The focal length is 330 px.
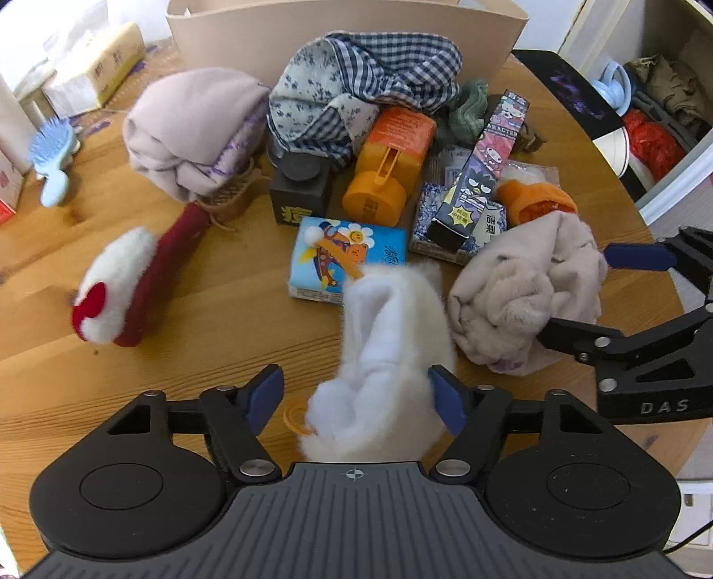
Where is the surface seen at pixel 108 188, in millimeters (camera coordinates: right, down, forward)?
(-209, -91, 214)

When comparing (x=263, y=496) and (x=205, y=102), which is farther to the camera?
(x=205, y=102)

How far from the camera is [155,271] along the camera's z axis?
175 mm

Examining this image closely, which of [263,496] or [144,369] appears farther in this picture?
[144,369]

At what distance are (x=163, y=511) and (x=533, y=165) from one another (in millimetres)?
300

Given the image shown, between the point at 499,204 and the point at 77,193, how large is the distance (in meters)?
0.353

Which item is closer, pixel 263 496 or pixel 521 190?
pixel 263 496

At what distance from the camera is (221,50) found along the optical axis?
17.1 cm

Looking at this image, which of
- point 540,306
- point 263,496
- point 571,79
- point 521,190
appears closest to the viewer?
point 263,496

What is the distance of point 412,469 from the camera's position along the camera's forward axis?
0.061 meters

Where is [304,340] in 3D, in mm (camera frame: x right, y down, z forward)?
(-31, 27, 204)

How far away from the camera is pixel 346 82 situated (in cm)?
16.6

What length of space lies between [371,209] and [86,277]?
0.172 meters

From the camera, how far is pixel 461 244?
7.09 inches

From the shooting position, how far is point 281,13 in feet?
0.478

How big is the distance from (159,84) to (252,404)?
0.186m

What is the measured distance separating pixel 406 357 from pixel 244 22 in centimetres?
21.9

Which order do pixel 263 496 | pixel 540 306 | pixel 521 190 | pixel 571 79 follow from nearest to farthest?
pixel 263 496, pixel 540 306, pixel 521 190, pixel 571 79

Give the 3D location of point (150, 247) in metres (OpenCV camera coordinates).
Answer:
(-0.122, -0.029, 0.171)

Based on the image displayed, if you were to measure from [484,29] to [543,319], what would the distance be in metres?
0.186

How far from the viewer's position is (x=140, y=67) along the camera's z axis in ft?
0.893

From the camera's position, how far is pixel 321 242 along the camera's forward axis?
0.185 m

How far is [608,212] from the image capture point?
260 mm
